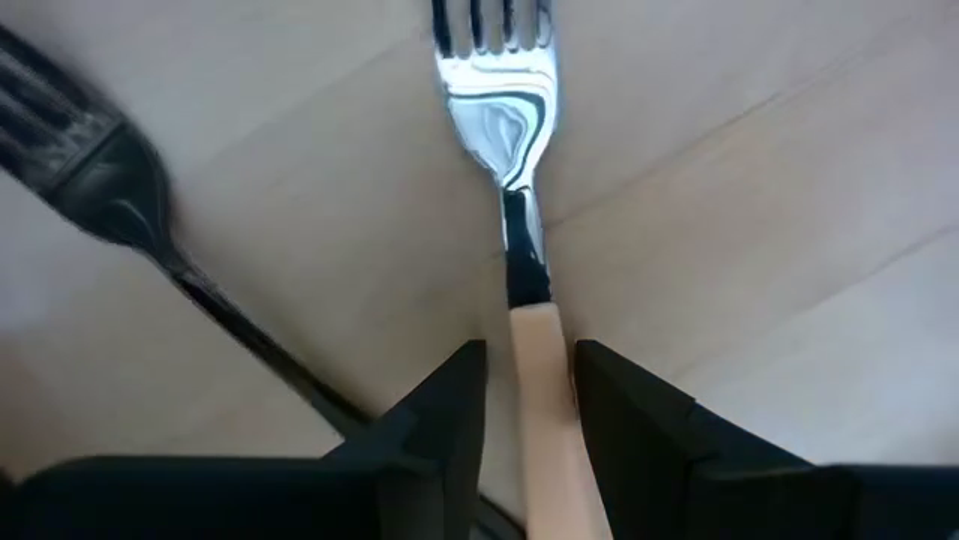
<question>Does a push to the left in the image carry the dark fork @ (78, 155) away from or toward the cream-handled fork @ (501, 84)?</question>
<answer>Away from.</answer>
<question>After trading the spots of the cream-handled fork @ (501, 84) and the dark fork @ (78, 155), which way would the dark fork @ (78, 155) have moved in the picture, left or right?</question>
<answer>Right.</answer>
